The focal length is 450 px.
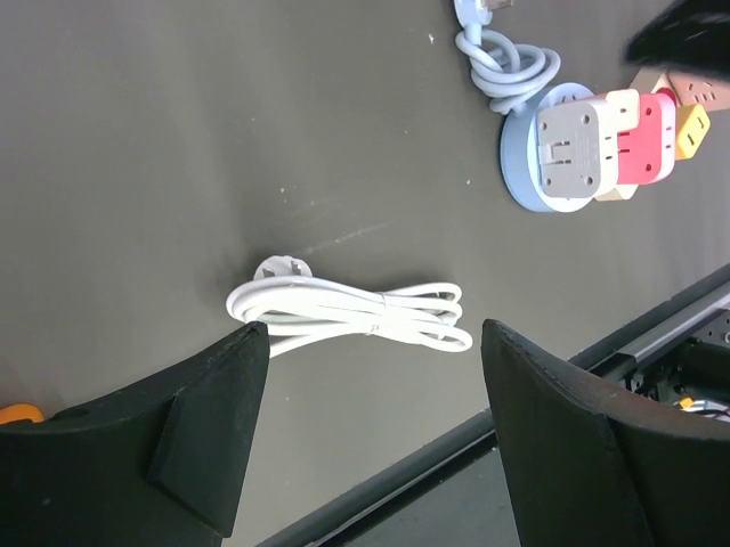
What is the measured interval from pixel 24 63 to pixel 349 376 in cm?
25.6

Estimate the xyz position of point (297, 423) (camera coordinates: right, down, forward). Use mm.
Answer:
(-51, 103, 306)

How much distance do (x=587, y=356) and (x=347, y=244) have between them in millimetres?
293

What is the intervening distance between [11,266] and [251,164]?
0.134 metres

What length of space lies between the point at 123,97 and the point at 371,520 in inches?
13.30

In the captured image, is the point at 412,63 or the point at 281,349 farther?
the point at 412,63

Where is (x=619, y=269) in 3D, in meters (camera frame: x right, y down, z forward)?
(0.252, -0.005, 0.447)

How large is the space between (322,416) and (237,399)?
0.687 feet

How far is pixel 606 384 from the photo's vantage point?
0.299 feet

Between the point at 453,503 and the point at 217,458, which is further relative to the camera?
the point at 453,503

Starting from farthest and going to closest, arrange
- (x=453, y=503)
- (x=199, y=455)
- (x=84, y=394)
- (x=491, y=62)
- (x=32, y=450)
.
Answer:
1. (x=453, y=503)
2. (x=491, y=62)
3. (x=84, y=394)
4. (x=199, y=455)
5. (x=32, y=450)

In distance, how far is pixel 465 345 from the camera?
1.093 feet

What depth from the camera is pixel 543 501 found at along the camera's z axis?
9.3cm

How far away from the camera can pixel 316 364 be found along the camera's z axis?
30.7cm

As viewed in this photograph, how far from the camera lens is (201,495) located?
9.3cm

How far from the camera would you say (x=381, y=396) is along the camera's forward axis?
33.5 cm

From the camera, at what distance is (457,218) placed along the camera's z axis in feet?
1.135

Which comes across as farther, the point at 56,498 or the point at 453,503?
the point at 453,503

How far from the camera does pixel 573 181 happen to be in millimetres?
312

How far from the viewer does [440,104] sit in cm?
32.5

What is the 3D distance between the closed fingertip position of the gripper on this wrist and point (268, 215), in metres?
0.154

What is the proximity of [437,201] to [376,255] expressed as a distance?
0.211 ft

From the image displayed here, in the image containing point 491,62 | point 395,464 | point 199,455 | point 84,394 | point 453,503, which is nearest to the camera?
point 199,455

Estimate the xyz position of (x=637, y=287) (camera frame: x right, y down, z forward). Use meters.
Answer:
(0.280, 0.014, 0.465)

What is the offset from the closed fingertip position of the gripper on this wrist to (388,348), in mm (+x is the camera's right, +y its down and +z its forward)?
(12, 36, 183)

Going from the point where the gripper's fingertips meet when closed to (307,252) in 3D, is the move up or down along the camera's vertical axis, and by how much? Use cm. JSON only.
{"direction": "up", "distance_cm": 3.3}

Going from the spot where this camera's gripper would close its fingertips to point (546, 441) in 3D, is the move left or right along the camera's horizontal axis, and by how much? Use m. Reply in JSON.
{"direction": "right", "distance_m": 0.035}
